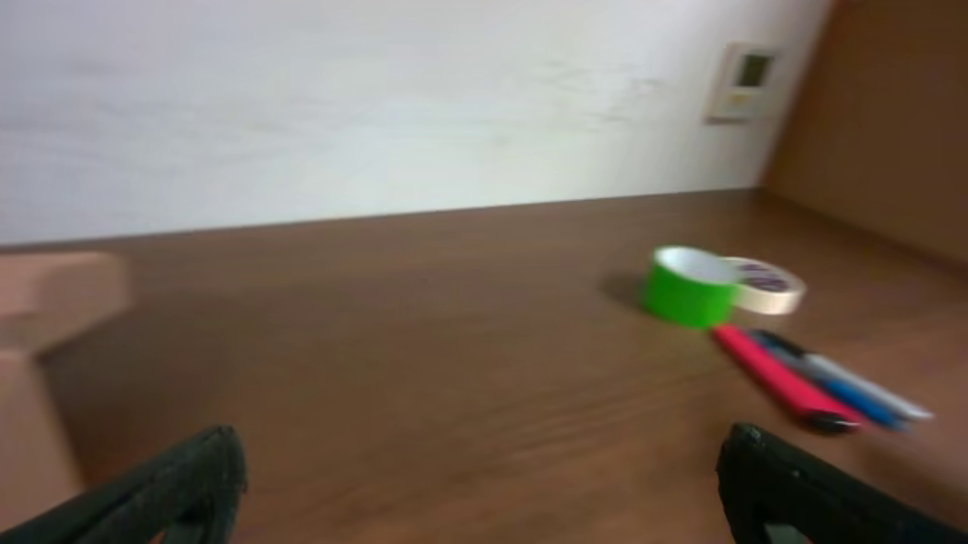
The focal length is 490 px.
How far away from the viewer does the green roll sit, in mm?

474mm or so.

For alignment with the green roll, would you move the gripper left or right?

My answer: right.

